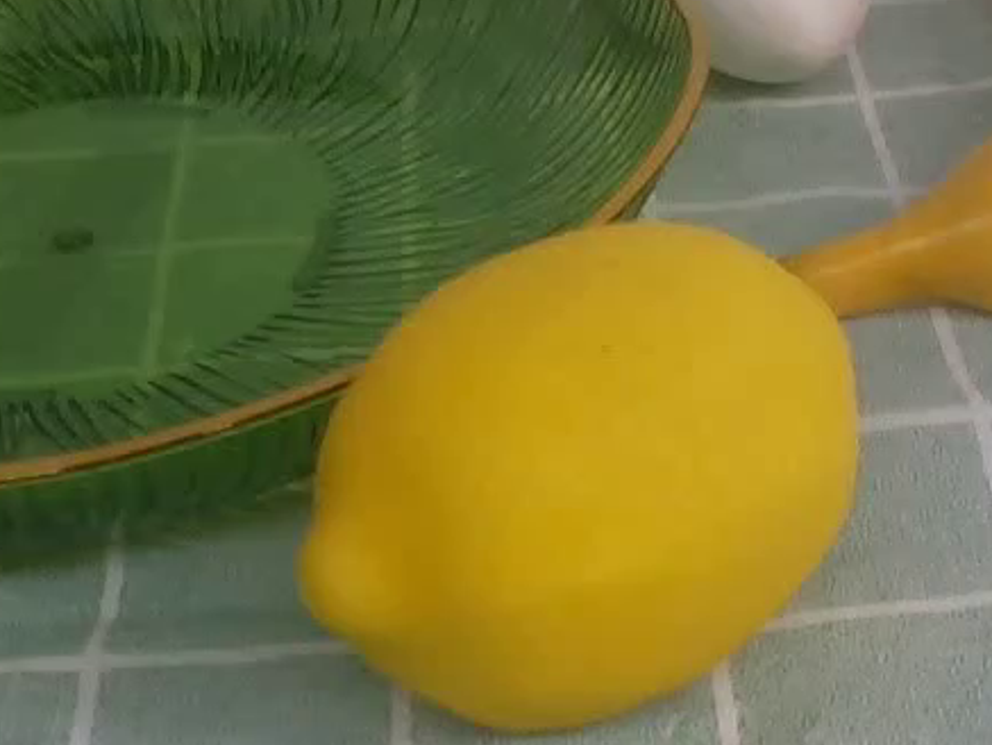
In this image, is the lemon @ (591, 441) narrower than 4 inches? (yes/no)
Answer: yes
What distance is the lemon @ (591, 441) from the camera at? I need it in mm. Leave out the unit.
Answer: 259
